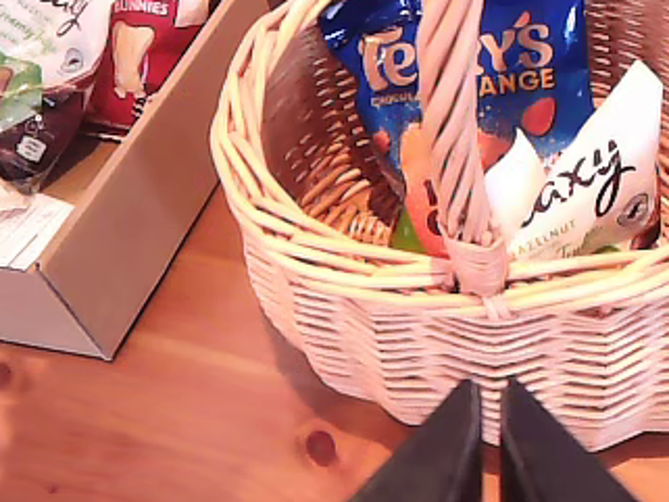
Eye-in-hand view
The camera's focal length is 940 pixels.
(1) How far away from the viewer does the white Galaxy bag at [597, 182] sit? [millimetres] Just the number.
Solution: 292
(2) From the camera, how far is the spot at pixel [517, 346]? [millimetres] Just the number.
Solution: 273
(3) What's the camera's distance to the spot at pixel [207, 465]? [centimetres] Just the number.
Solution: 39.3
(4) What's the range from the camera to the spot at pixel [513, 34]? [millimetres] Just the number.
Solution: 358
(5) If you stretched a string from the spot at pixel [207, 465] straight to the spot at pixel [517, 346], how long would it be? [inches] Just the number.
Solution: 6.6
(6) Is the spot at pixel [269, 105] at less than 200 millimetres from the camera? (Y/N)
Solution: N
